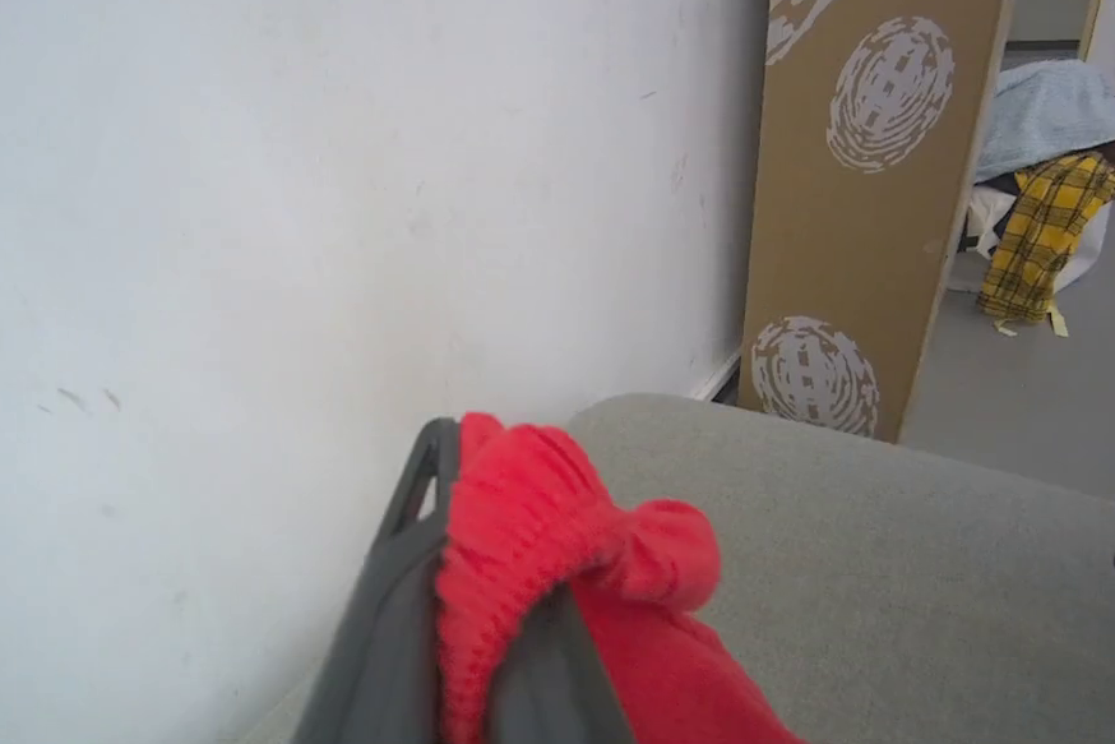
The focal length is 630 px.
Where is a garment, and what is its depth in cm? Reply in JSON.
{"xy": [1073, 184], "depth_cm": 93.6}
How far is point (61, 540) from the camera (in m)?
0.359
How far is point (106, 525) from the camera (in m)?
0.376
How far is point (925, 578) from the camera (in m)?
0.375
